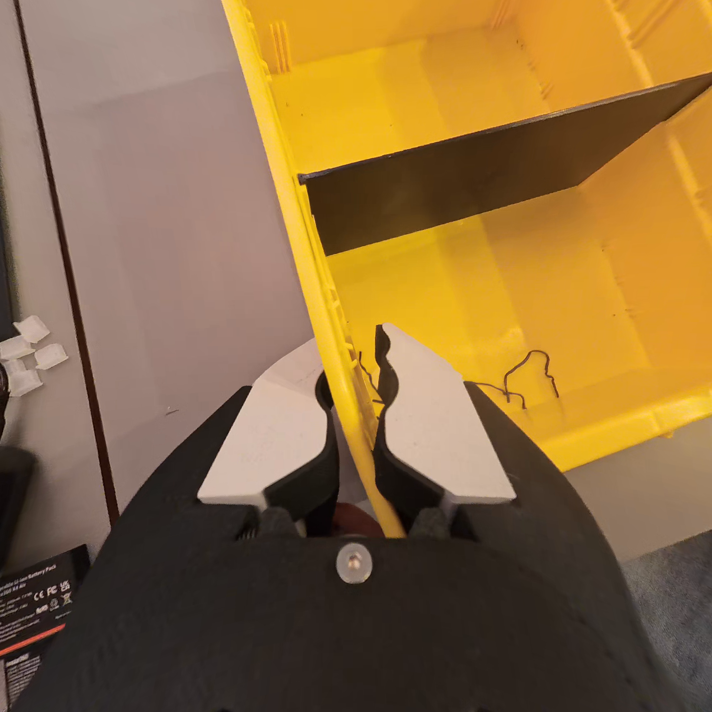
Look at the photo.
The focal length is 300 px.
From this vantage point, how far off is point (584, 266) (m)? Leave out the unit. 0.198
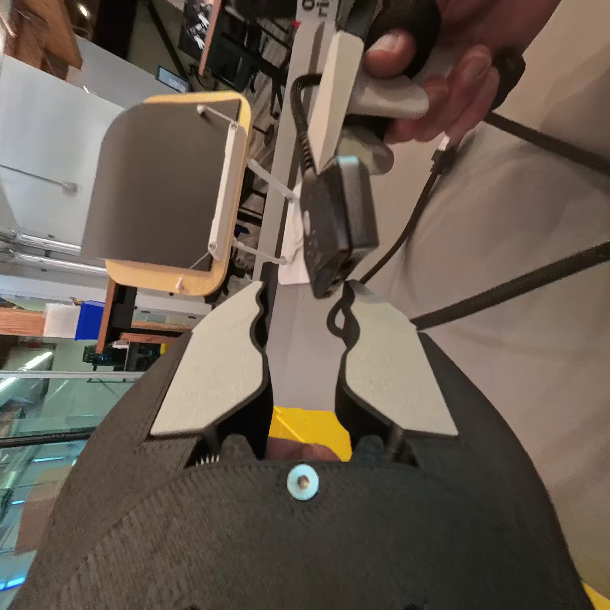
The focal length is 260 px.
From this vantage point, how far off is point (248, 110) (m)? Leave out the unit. 0.412
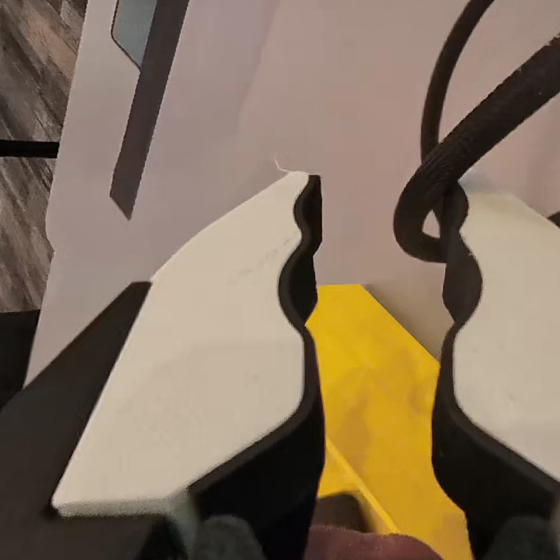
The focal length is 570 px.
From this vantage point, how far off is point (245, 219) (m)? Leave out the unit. 0.110
